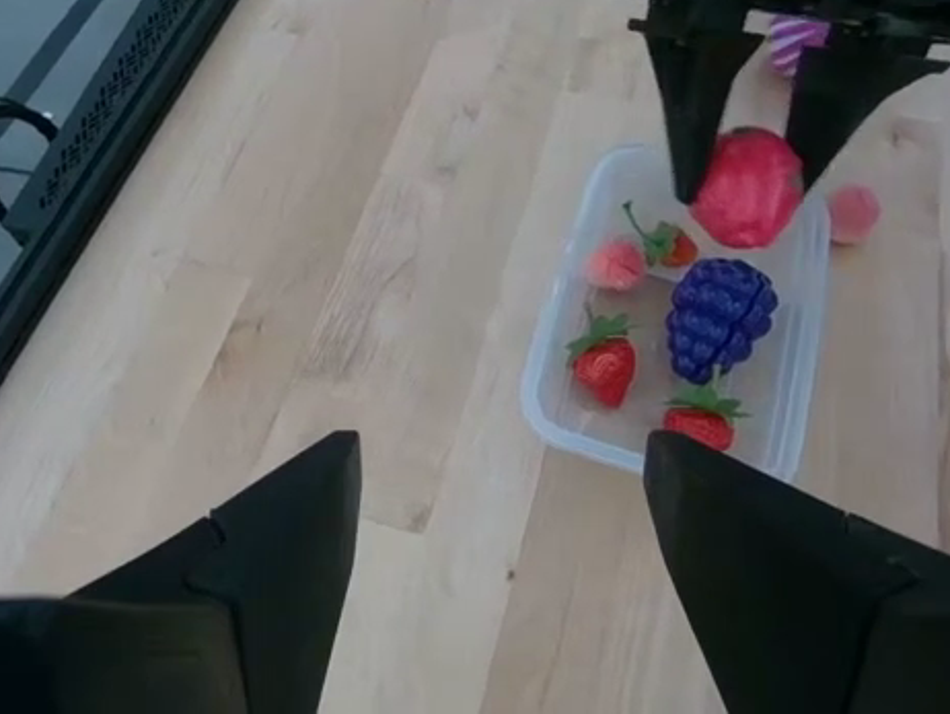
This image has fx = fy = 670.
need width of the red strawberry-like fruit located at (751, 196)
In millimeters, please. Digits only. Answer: 40
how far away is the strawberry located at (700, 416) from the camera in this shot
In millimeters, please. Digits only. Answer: 313
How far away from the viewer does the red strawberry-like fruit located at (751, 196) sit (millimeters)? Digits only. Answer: 275
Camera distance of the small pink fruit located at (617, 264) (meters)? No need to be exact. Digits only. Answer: 0.36
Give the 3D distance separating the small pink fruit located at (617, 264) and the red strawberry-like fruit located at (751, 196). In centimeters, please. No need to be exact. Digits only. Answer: 9
